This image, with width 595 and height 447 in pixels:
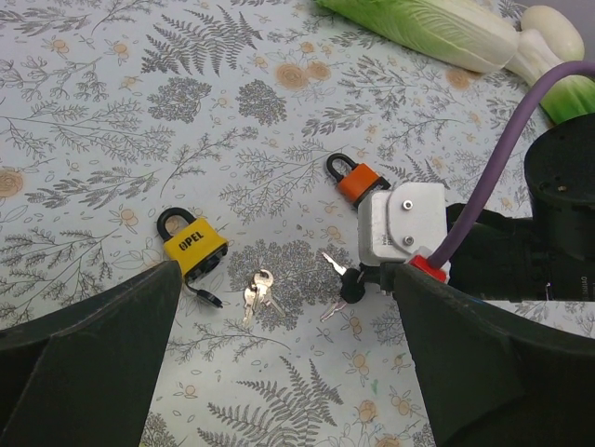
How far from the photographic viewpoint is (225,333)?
32.2cm

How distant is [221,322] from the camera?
12.79 inches

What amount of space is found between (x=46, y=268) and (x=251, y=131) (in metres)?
0.235

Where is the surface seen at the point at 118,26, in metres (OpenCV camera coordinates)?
(-0.191, -0.222, 0.401)

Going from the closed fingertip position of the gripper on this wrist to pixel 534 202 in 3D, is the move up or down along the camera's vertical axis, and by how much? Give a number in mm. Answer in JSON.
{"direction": "up", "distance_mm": 31}

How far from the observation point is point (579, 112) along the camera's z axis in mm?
520

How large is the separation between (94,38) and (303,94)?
236 millimetres

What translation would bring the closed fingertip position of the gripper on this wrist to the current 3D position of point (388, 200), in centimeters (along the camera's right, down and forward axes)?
(5.6, -3.3, 5.4)

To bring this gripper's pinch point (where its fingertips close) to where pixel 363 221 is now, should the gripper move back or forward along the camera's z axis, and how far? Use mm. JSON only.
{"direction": "forward", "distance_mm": 68}

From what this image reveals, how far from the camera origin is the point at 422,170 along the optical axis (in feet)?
1.485

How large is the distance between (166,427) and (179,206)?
19.0 centimetres

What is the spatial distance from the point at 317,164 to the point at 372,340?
19.6 centimetres

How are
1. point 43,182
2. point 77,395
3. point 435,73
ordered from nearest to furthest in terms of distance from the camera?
point 77,395, point 43,182, point 435,73

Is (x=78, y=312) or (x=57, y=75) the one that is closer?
(x=78, y=312)

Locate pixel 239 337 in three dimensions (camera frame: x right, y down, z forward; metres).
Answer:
(-0.045, 0.098, 0.324)

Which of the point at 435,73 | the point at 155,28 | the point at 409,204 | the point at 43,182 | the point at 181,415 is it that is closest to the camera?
the point at 409,204

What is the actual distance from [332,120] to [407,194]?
0.262 m

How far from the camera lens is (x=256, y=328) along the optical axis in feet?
1.088

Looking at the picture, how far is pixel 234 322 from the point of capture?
1.076 ft

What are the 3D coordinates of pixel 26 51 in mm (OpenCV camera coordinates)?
(-264, -175, 360)

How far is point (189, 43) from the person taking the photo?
0.419 metres

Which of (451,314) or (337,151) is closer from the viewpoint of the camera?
(451,314)

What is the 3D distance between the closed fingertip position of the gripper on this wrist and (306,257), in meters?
0.221

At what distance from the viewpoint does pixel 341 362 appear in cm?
34.2

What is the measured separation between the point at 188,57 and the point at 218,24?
67mm

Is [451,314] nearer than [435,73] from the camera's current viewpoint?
Yes

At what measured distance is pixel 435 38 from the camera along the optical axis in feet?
1.603
